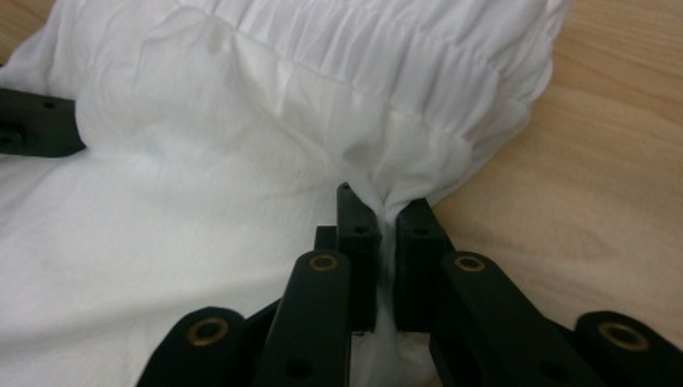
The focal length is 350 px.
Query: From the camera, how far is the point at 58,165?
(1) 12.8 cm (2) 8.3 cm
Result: 1
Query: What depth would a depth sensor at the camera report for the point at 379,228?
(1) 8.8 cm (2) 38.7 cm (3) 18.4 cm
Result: 1
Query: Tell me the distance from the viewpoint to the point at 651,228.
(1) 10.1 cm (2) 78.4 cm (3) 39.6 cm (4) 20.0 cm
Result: 1
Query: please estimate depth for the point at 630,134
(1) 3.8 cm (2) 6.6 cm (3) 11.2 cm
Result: 3
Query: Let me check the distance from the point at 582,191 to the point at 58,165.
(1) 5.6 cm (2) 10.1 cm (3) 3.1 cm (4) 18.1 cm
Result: 4
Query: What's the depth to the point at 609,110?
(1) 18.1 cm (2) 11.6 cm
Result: 2
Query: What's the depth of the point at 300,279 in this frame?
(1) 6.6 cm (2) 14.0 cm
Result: 1
